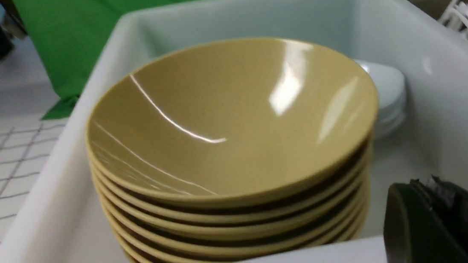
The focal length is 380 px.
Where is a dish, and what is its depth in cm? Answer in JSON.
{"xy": [251, 140], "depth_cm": 37.4}
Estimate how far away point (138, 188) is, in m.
0.223
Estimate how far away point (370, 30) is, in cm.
59.9
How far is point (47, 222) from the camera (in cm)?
25.8
